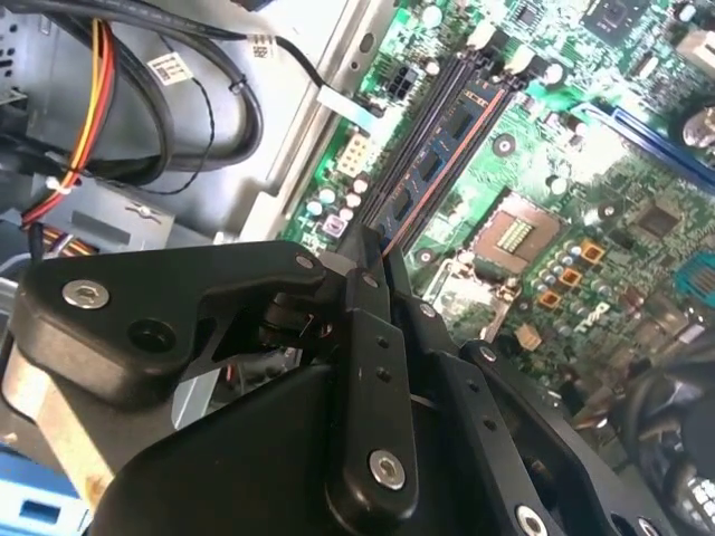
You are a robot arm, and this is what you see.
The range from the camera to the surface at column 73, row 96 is 227 millimeters.
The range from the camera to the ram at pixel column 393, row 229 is 155 millimeters.
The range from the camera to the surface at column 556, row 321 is 286 millimeters.
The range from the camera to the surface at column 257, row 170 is 249 millimeters.
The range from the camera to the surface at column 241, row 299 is 93 millimeters.
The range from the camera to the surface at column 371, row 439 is 66 millimeters.
